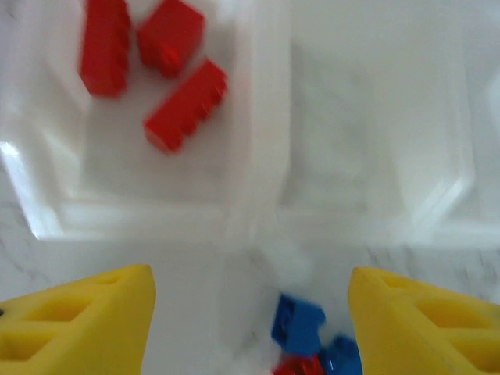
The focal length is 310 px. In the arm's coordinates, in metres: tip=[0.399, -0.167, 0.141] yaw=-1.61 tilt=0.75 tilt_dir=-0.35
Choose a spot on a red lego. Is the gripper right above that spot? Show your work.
Red lego: at (170, 35)
Spot straight below the gripper: (202, 260)
Gap right in the picture ≈ -0.033 m
Gap up in the picture ≈ 0.147 m
Picture right, in the arm's axes = (cos(yaw), sin(yaw)) = (cos(-1.61), sin(-1.61)) = (-0.039, -0.999)
Picture up, in the arm's axes = (-sin(yaw), cos(yaw)) = (0.999, -0.039)
Move = gap right · picture right + gap up · picture up = -0.033 · (-0.039, -0.999) + 0.147 · (0.999, -0.039) = (0.148, 0.027) m
New position = tip + move = (0.399, -0.167) + (0.148, 0.027) = (0.547, -0.140) m
Length of the move = √(0.148² + 0.027²) = 0.150 m
Lined up (within 0.02 m)? 0.150 ≥ 0.02, so no
